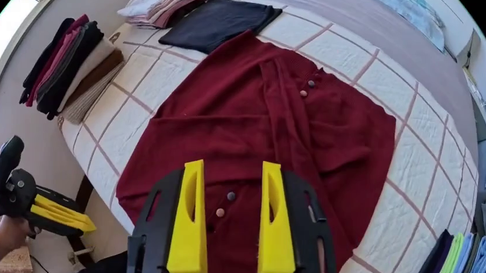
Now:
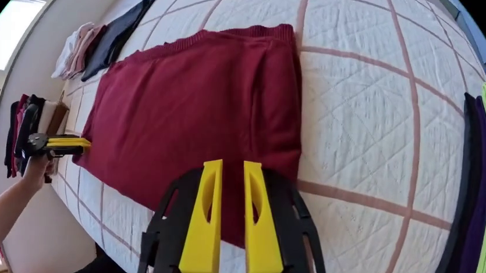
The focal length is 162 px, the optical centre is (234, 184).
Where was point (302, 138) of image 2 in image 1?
[366, 233]
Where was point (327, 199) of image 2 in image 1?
[362, 265]
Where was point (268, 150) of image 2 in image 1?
[351, 235]
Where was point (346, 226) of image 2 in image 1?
out of view
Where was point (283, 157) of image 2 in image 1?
[356, 241]
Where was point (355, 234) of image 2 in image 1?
out of view
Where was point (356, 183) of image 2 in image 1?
[375, 261]
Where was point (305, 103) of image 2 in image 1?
[374, 215]
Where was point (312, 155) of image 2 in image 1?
[365, 243]
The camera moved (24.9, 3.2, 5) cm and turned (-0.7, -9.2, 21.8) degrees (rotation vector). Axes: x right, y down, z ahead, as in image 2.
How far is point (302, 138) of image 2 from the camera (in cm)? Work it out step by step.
In image 1: (366, 233)
Lens distortion: too large to triangulate
Depth by eye ≈ 16.1 cm
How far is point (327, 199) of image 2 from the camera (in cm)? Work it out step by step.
In image 1: (362, 265)
Lens distortion: too large to triangulate
Depth by eye ≈ 15.3 cm
